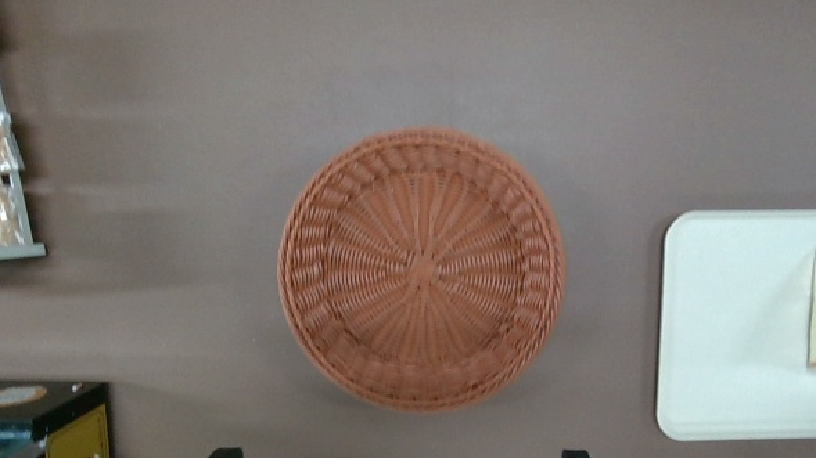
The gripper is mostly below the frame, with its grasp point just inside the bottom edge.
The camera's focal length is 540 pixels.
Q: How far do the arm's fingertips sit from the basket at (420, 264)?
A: 17.0 inches.
